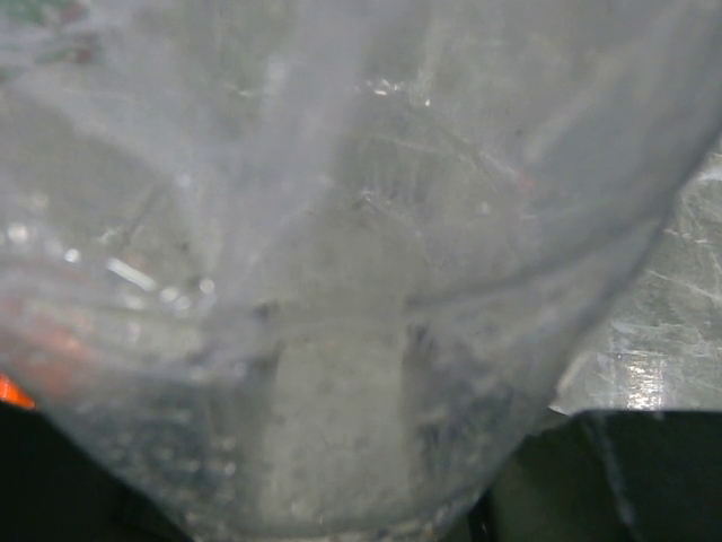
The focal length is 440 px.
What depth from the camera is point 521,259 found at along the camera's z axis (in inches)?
9.92

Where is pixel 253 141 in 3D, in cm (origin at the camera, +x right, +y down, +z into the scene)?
(-7.6, -9.4, 31.3)

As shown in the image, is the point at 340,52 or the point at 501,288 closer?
the point at 501,288

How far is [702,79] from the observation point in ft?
0.790

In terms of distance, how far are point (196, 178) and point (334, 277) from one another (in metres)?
0.124

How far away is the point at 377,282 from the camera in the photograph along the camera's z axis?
263 mm

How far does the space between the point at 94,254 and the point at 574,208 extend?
290 mm

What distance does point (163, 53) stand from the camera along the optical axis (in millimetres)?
348

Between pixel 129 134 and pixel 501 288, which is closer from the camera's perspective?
pixel 501 288

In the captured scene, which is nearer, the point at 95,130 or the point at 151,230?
the point at 151,230

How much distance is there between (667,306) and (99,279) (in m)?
0.323

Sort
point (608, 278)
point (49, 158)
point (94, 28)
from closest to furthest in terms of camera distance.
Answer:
point (608, 278) → point (49, 158) → point (94, 28)

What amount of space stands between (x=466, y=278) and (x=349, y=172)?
0.357 ft

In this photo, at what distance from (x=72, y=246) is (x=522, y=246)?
0.909ft

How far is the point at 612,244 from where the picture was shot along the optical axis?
0.790ft

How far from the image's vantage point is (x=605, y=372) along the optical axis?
24.5 centimetres

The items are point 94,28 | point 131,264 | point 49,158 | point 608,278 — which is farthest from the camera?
point 94,28

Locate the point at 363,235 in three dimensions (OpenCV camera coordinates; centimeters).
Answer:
(0.3, -2.4, 28.3)

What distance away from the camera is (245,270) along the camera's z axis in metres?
0.268

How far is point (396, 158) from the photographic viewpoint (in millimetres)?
297

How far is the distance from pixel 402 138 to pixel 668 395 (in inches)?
8.57

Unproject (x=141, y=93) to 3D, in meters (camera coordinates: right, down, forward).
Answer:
(-0.169, -0.140, 0.339)

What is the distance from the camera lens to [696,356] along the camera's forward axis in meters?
0.232
